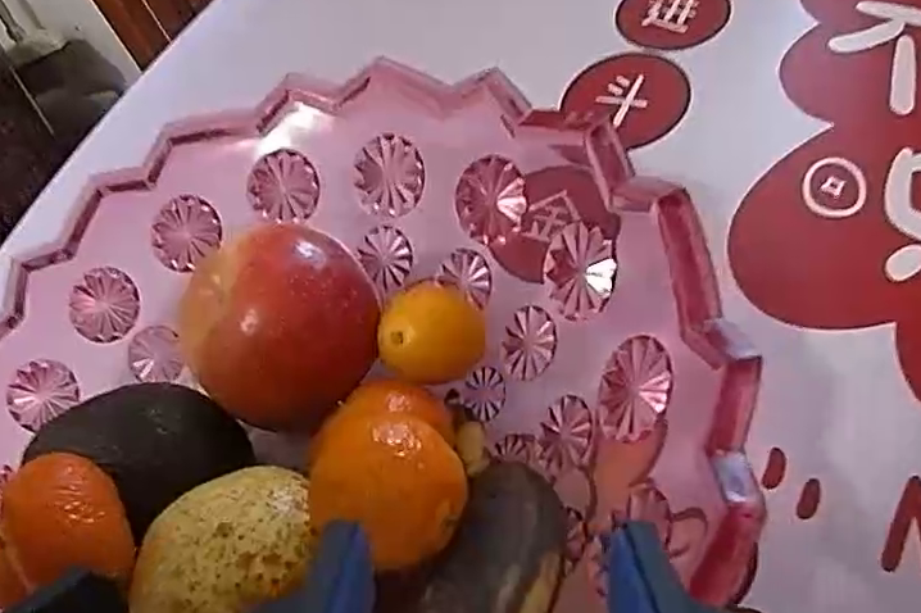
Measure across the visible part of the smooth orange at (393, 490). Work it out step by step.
Real size ≈ 3.9 cm
Edge pixels: (322, 443), (454, 530)
Apparent size = √((454 − 322)² + (530 − 443)²) = 158 px
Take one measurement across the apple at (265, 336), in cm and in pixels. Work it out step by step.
Real size ≈ 6.4 cm
Edge pixels: (208, 394), (351, 252)
Apparent size = √((351 − 208)² + (394 − 252)²) = 202 px
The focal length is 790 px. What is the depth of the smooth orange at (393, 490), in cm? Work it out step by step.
Distance = focal length × real size / apparent size = 790 × 3.9 / 158 = 19.5 cm
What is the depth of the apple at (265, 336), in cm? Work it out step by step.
Distance = focal length × real size / apparent size = 790 × 6.4 / 202 = 25.0 cm
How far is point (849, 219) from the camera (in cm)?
26.9
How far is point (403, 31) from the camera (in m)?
0.393
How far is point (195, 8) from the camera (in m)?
1.179
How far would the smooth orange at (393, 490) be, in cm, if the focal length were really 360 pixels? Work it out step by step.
Distance = focal length × real size / apparent size = 360 × 3.9 / 158 = 8.9 cm
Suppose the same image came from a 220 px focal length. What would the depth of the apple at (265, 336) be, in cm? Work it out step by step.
Distance = focal length × real size / apparent size = 220 × 6.4 / 202 = 7.0 cm
